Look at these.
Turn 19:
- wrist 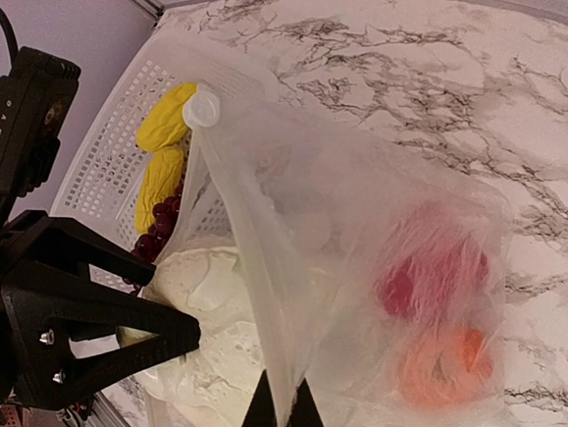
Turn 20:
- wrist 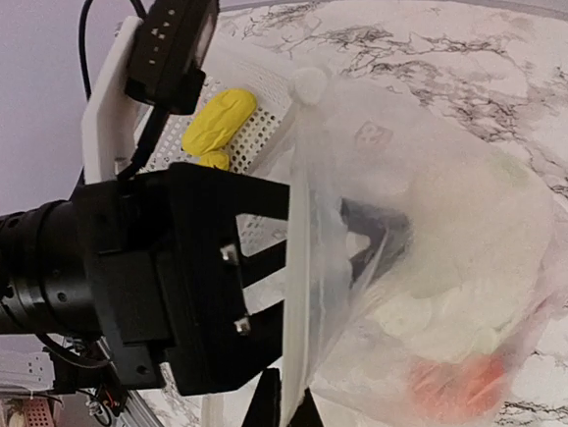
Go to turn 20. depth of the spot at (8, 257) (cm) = 10.1
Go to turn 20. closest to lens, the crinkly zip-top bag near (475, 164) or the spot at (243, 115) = crinkly zip-top bag near (475, 164)
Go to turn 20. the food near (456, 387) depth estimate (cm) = 25.8
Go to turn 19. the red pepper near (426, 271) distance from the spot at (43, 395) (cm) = 26.9
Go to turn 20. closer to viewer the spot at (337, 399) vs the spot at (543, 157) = spot at (543, 157)
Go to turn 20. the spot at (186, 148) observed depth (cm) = 45.4
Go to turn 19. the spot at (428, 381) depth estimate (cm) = 24.1
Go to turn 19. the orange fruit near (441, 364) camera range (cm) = 24.1
